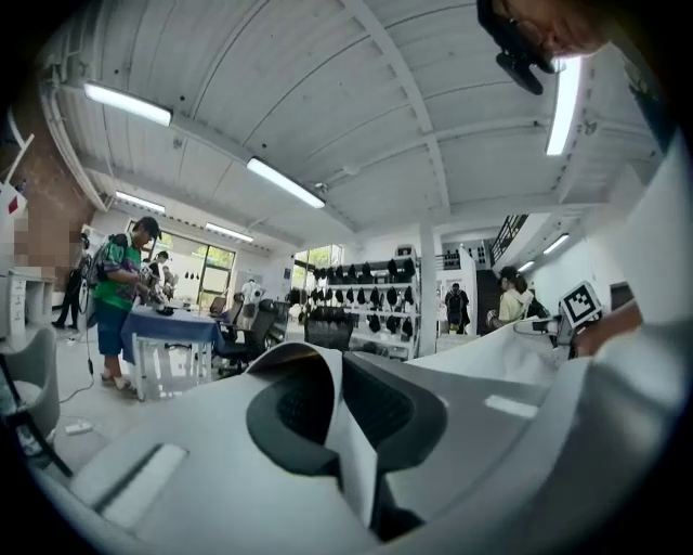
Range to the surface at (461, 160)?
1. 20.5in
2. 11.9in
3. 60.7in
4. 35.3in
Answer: 3. 60.7in
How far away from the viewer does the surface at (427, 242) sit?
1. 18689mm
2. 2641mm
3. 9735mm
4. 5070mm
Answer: 2. 2641mm
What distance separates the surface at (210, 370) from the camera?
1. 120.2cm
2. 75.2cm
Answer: 1. 120.2cm
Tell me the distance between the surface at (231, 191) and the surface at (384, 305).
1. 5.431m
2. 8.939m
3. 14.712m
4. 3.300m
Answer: 4. 3.300m
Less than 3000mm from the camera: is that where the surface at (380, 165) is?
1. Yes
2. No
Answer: 1. Yes
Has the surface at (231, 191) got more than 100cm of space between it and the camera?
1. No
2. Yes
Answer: 2. Yes
